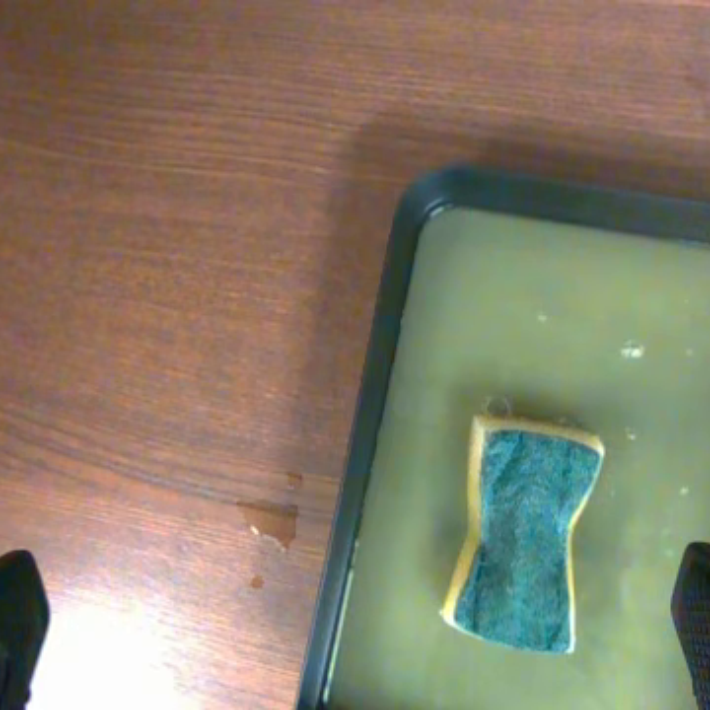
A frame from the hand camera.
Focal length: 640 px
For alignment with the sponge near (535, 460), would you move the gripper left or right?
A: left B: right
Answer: B
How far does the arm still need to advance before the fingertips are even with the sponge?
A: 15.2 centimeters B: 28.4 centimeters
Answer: A
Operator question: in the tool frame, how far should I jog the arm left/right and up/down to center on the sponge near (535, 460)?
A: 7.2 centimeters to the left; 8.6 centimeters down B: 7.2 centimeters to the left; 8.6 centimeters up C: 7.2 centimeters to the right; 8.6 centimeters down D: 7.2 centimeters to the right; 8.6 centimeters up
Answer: C
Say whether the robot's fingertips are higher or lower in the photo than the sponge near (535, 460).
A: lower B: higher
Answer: A
